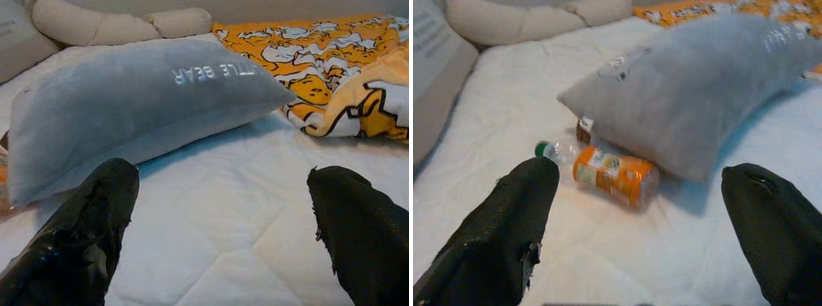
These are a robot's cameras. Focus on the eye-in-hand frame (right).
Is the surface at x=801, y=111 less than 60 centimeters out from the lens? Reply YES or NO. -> YES
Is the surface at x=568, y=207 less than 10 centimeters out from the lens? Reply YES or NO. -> NO
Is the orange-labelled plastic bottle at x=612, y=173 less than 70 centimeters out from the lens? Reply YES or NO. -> YES
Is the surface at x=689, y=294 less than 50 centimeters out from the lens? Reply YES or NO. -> YES
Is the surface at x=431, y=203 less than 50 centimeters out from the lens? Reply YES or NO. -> YES
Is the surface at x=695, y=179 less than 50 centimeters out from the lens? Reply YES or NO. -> YES
